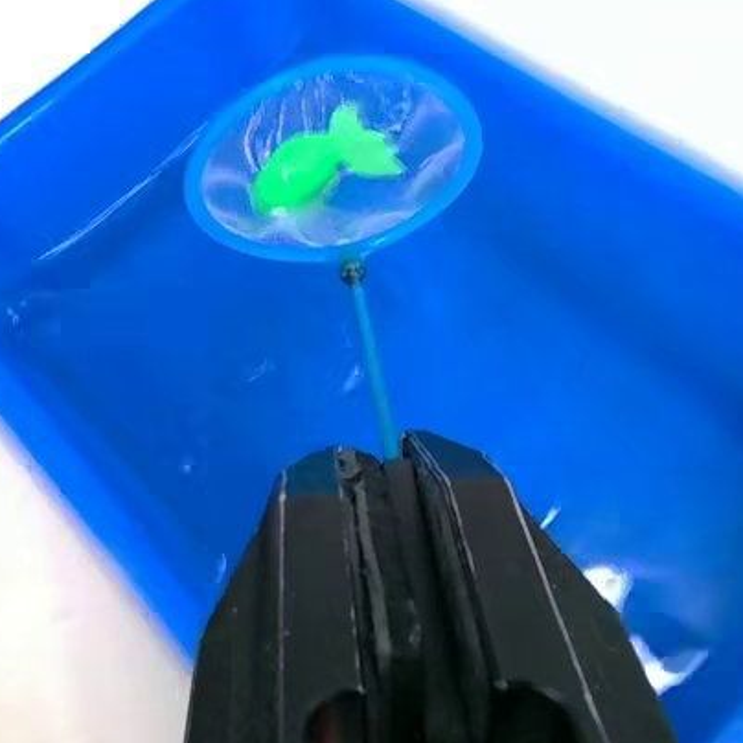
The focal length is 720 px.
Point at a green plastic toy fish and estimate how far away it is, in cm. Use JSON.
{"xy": [298, 177], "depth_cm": 19.4}
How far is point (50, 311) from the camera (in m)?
0.305
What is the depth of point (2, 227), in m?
0.283
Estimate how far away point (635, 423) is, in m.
0.230
